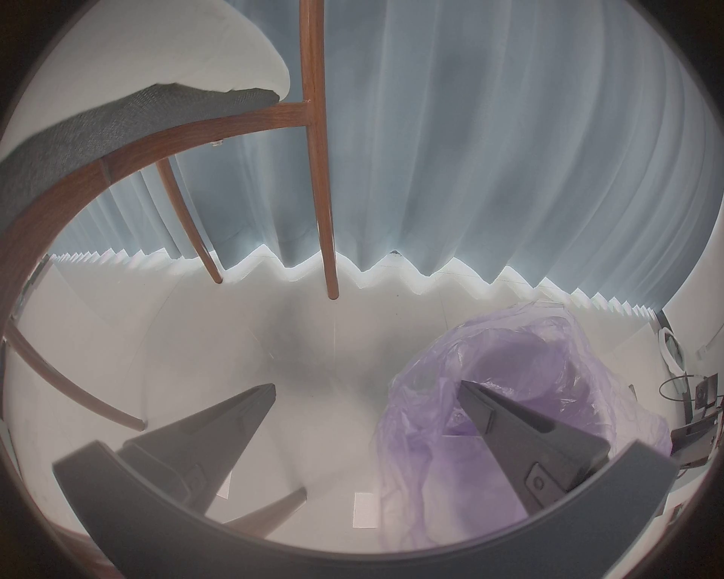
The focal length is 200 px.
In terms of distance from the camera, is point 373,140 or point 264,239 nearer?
point 373,140

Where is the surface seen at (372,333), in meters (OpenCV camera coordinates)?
(0.025, 0.101, 0.448)

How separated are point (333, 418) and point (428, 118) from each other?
62.6 centimetres

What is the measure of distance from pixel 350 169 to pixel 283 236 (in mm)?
226

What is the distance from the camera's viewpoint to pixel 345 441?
30.3 cm

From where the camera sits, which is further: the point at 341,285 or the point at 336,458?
the point at 341,285

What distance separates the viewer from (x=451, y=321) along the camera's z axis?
48.1 centimetres

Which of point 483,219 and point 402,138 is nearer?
point 402,138

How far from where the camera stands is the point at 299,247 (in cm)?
49.6

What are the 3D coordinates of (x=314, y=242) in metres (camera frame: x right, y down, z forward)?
(-0.129, -0.130, 0.520)

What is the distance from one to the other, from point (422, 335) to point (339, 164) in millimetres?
435

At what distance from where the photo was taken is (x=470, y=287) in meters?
0.568

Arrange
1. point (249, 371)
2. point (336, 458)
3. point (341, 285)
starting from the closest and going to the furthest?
point (336, 458)
point (249, 371)
point (341, 285)

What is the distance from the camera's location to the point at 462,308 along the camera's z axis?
0.512 metres

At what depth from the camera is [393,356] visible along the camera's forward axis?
414mm

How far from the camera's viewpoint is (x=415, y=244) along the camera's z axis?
50.8 centimetres

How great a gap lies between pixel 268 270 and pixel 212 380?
0.341 meters

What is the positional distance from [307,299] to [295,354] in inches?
6.01

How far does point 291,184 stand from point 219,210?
20.4cm

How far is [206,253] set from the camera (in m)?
0.427

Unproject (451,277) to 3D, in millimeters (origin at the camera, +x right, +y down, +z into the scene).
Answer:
(289, -41, 592)

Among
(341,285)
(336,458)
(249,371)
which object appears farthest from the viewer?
(341,285)

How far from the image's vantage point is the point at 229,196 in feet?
1.294
